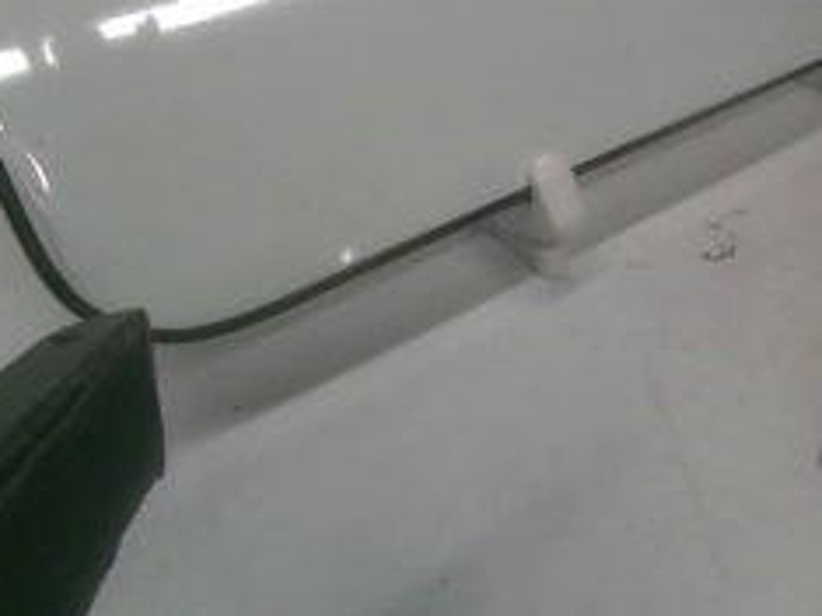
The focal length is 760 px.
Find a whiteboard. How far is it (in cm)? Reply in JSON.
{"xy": [271, 64], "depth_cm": 17.1}
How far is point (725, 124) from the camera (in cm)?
28.2
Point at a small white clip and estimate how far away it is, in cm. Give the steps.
Location: (536, 229)
Edges: (523, 258), (576, 179)
Size in the image = sqrt((576 - 523)**2 + (258 - 179)**2) = 95 px
Physical size ~ 2.8 cm
Depth = focal length * physical size / size in the image = 760 * 2.8 / 95 = 22.4 cm
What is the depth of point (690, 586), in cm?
15.9
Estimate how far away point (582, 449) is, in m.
0.18
